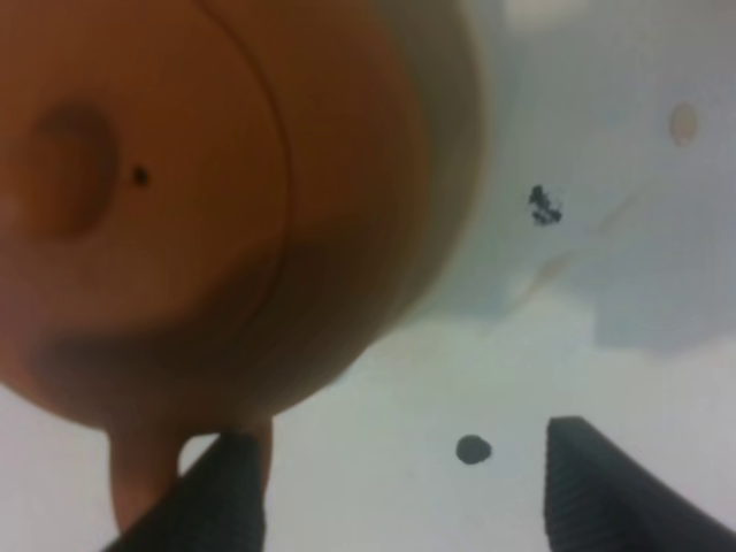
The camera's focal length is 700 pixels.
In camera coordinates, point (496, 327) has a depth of 159 mm.
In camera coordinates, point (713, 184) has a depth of 145 mm.
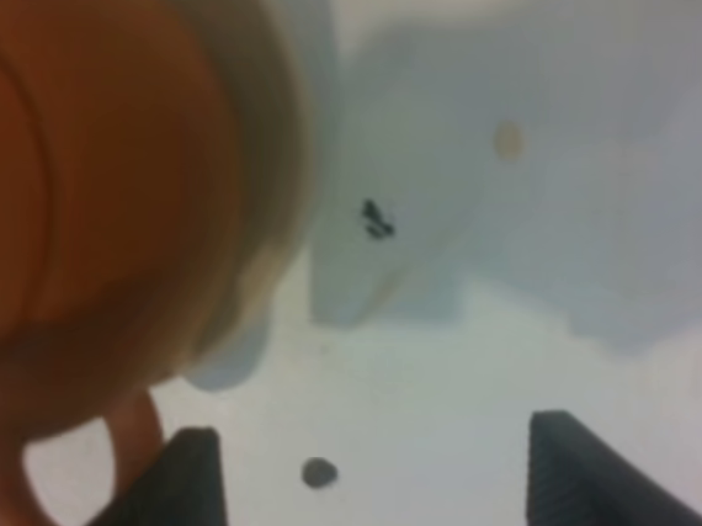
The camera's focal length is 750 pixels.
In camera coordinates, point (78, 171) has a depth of 100 mm.
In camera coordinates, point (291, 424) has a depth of 169 mm.
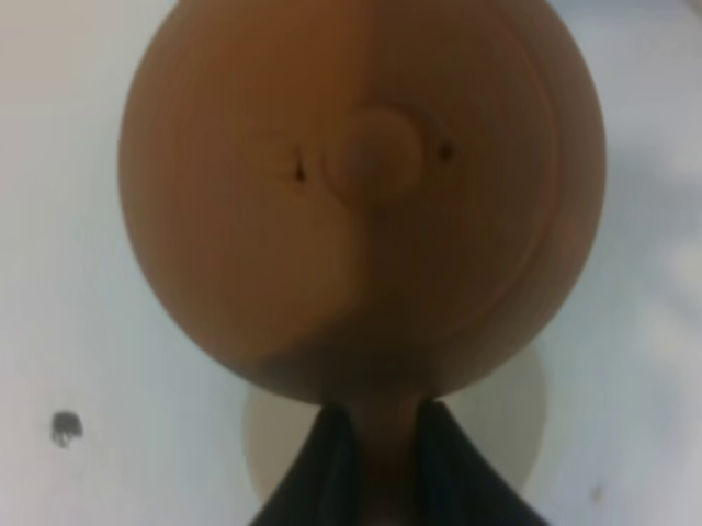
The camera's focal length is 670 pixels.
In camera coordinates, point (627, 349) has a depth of 263 mm.
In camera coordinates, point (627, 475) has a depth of 264 mm.
